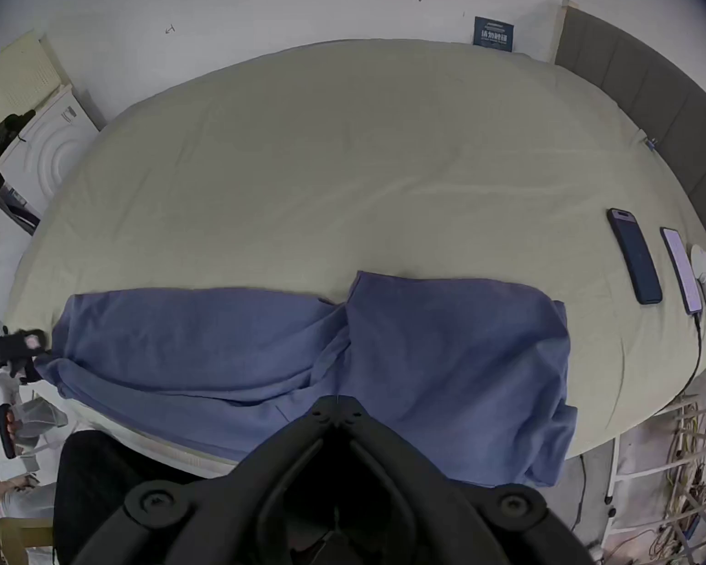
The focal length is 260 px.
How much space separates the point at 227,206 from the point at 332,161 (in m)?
0.151

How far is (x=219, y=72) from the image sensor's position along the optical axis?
2.234 feet

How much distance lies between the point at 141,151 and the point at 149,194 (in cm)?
22.9

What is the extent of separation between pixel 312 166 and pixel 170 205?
0.228m

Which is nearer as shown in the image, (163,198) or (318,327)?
(318,327)

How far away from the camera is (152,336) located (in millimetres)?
240

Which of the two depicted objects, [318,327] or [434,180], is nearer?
[318,327]

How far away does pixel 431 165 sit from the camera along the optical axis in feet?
0.998

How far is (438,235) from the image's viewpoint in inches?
10.29

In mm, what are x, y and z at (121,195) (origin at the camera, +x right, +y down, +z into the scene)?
(-458, -174, 359)

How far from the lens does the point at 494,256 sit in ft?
0.807

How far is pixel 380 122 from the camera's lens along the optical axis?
354 mm

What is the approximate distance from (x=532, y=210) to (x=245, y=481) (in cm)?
35.7

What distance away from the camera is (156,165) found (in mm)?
381

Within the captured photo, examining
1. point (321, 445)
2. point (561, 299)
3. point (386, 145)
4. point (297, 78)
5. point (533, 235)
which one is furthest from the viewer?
point (297, 78)

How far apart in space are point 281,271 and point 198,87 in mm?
878

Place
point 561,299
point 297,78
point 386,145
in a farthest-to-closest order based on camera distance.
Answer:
1. point 297,78
2. point 386,145
3. point 561,299

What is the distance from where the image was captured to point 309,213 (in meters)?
0.287

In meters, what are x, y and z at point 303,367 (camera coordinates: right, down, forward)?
(-0.042, 0.073, 0.212)

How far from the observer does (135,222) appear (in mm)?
319

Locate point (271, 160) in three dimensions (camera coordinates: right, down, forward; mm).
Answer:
(-116, -177, 336)

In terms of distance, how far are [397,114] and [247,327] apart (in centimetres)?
38.5

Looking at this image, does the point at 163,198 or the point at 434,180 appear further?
the point at 163,198
